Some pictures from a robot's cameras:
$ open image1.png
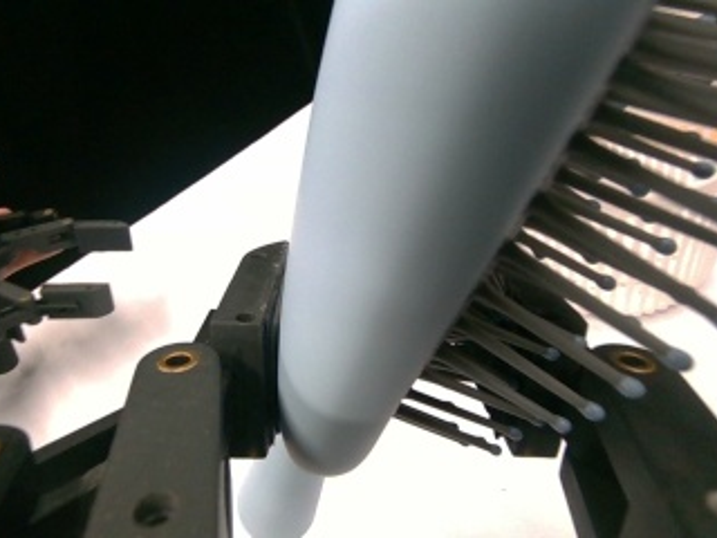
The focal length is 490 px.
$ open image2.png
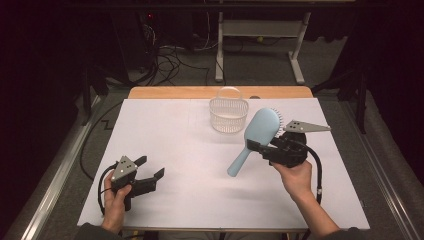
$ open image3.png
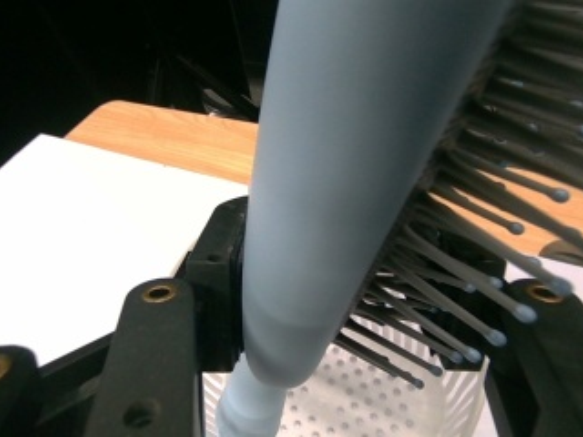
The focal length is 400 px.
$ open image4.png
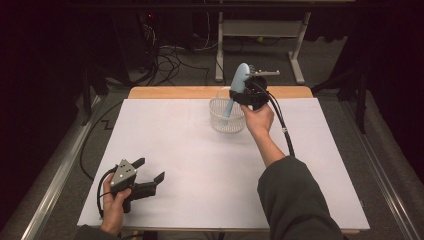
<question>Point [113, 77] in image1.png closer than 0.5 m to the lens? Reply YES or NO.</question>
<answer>NO</answer>
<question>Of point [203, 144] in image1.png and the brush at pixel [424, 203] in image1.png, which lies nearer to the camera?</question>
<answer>the brush at pixel [424, 203] in image1.png</answer>
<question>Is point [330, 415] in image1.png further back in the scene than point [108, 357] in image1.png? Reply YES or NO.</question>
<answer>NO</answer>
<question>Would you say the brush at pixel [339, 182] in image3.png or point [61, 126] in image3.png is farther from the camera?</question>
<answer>point [61, 126] in image3.png</answer>
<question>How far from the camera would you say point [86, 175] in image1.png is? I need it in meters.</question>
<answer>1.058 m</answer>
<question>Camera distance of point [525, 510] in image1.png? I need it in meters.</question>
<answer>0.221 m</answer>
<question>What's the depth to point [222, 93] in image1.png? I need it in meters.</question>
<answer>1.244 m</answer>
